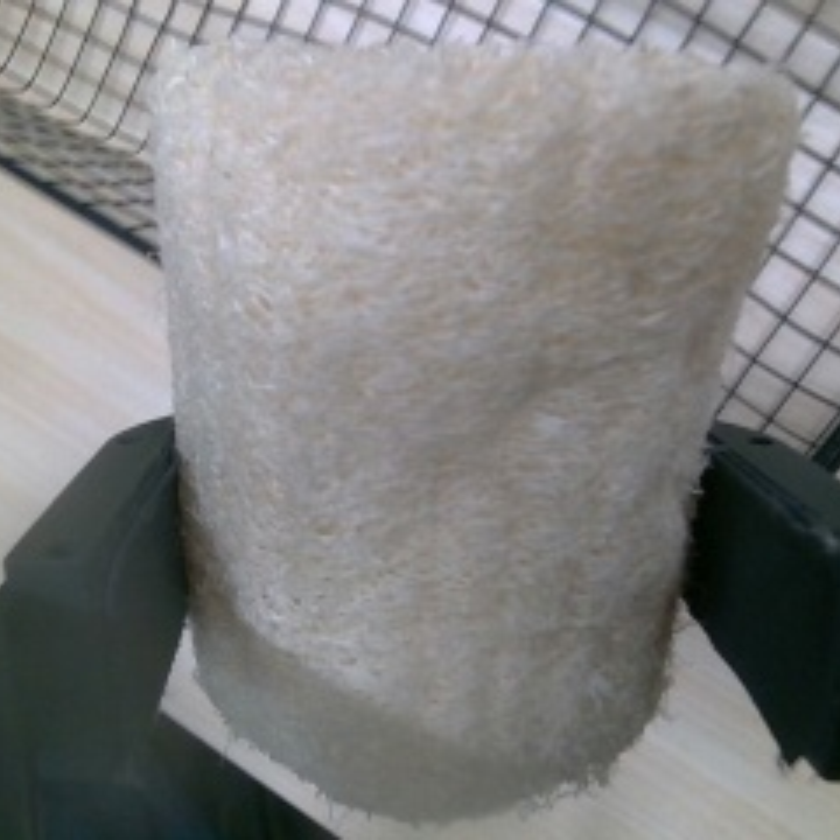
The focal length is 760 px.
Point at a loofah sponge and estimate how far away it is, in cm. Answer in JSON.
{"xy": [467, 218], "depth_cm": 5.9}
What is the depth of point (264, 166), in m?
0.060
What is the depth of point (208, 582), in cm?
8.4
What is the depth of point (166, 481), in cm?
8.3
